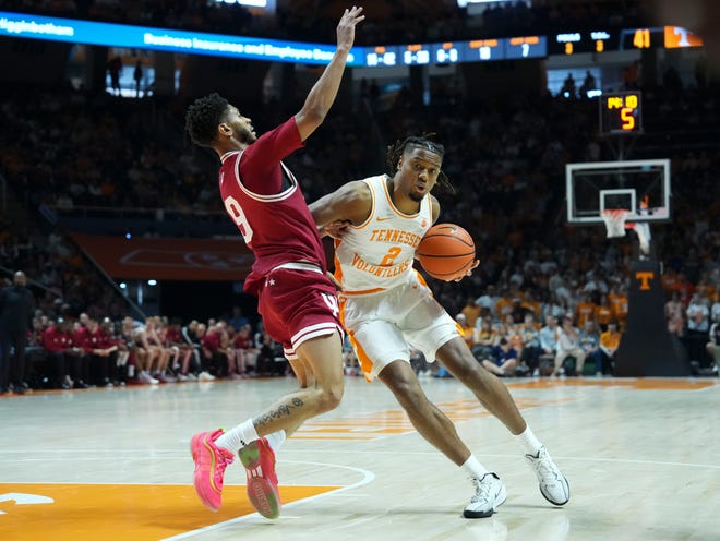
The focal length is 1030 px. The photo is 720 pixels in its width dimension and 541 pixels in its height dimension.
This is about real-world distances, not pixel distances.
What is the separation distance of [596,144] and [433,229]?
22.8m

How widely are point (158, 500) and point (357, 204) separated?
1824mm

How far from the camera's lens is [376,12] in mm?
32688

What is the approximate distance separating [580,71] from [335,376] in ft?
95.2

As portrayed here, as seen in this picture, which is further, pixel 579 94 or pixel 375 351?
pixel 579 94

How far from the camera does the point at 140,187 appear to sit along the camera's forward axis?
25812 mm

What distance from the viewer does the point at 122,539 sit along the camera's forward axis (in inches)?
166

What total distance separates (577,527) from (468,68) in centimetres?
2888

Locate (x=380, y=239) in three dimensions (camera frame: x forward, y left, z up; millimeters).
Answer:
(5301, -104, 159)

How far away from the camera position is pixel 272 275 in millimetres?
4801

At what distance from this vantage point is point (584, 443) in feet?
25.5

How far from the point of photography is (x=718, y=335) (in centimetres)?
1781

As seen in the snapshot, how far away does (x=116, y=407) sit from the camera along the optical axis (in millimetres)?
12469

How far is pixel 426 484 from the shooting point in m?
5.69

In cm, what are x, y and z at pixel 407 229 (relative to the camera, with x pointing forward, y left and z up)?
(537, -25, 21)

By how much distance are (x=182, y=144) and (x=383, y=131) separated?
19.7ft

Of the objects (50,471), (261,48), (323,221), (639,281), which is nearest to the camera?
(323,221)

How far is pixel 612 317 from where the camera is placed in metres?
19.9

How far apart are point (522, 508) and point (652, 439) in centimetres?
345

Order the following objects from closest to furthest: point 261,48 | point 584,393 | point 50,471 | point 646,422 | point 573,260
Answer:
point 50,471 < point 646,422 < point 584,393 < point 573,260 < point 261,48

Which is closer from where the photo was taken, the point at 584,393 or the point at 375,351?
the point at 375,351

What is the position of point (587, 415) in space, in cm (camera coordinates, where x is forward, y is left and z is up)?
(1041, -229, -146)

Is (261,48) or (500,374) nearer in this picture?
(500,374)
